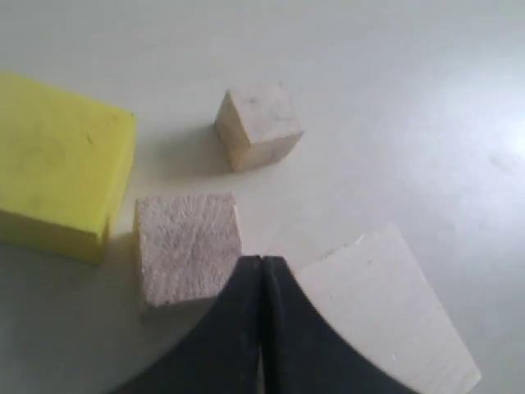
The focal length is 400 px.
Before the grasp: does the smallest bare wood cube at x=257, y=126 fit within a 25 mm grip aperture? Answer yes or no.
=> no
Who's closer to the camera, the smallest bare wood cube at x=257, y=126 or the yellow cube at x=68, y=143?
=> the yellow cube
